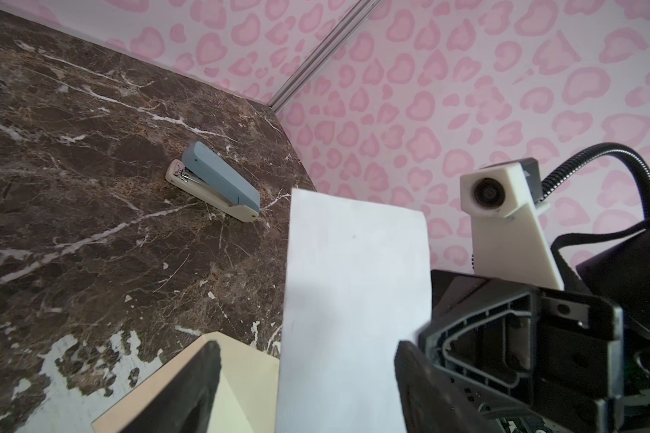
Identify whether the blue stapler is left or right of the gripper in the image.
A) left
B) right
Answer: A)
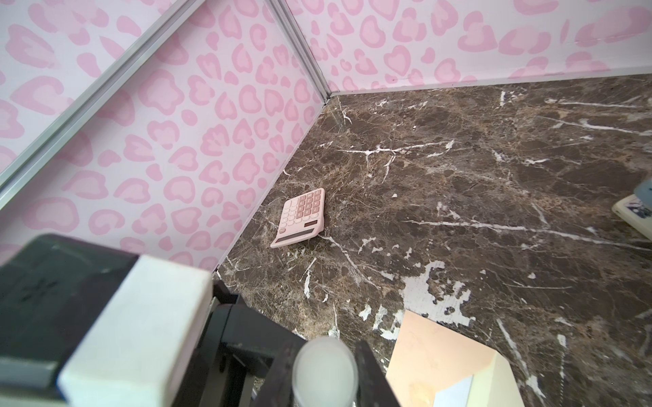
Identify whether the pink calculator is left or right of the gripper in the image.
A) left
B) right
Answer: A)
